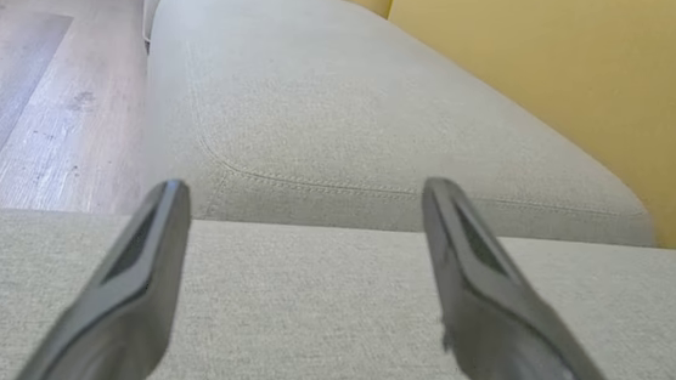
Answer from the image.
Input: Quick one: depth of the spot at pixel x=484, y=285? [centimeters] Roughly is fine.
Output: Along the camera's viewing axis, the spot at pixel x=484, y=285 is 8 cm out.
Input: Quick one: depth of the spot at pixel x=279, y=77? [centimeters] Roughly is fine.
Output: Along the camera's viewing axis, the spot at pixel x=279, y=77 is 72 cm out.
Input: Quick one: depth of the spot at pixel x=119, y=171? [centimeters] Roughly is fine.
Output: Along the camera's viewing axis, the spot at pixel x=119, y=171 is 114 cm out.
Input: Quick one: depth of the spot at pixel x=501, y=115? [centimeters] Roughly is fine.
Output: Along the camera's viewing axis, the spot at pixel x=501, y=115 is 82 cm out.
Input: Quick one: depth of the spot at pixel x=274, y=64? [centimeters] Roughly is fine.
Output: Along the camera's viewing axis, the spot at pixel x=274, y=64 is 76 cm out.
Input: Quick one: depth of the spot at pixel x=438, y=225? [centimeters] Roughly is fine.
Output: Along the camera's viewing axis, the spot at pixel x=438, y=225 is 10 cm out.
